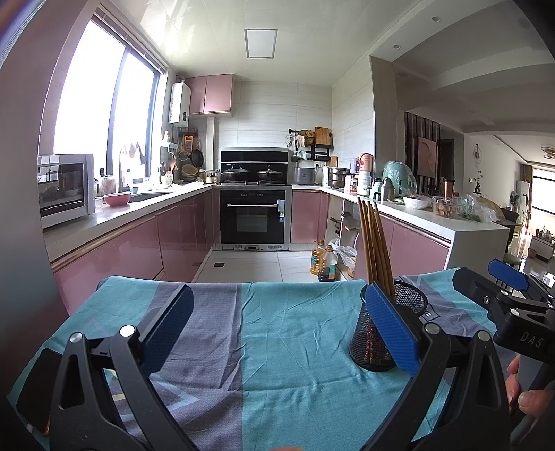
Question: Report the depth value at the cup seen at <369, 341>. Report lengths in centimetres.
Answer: approximately 21.2 cm

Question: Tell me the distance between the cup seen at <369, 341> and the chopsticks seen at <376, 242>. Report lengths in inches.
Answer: approximately 5.2 in

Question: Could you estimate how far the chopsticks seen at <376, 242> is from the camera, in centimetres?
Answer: approximately 27.0 cm

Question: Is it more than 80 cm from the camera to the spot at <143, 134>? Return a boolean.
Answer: true

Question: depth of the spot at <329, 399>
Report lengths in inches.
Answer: approximately 6.8 in

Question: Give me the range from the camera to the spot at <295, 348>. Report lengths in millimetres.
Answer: approximately 258 mm

